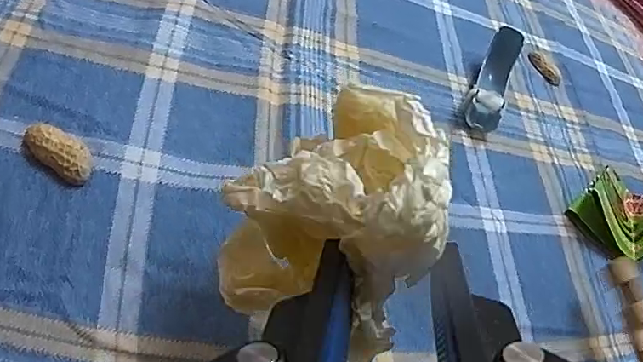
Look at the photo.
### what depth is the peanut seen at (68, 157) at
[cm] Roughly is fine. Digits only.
15

